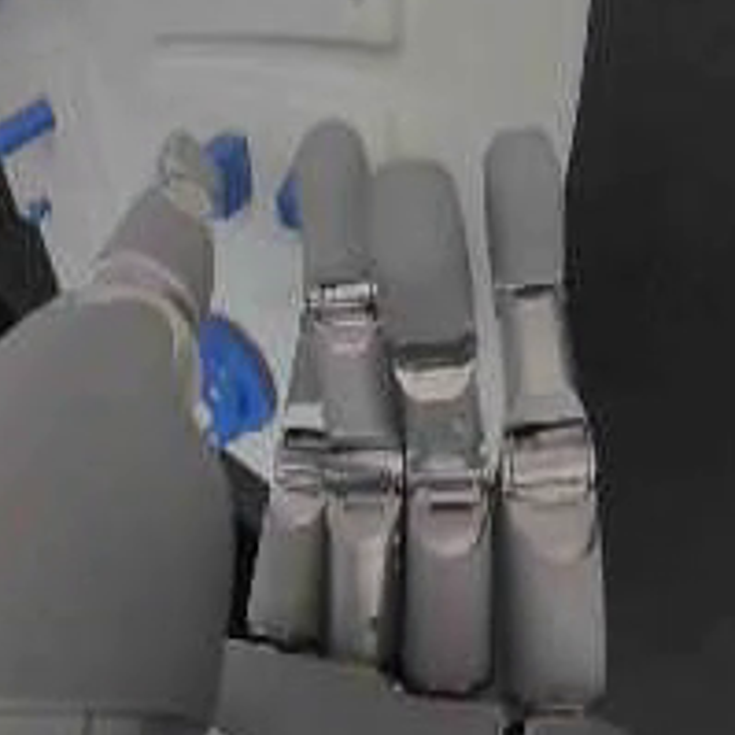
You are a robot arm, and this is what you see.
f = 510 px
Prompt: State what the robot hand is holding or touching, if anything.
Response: The robot hand doesn't appear to be gripping anything, though some blue objects lie close to its thumb and fingers.

Prompt: In this picture, how far from the camera is the disc at (227, 385)? Answer in a sentence.
Response: From the lens, the disc at (227, 385) is about 25.4 cm away.

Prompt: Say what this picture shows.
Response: A grey and metallic robot hand with jointed fingers is reaching over a white surface with several blue objects on it.

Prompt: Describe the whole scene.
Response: A robot hand with grey fingertips and shiny metal joints fills much of the view, with its thumb on the left and its fingers pointing up. Beneath it is a white surface with several bright blue objects, some partly hidden by the hand. A dark area runs down the right side, and another dark patch shows at the left edge.

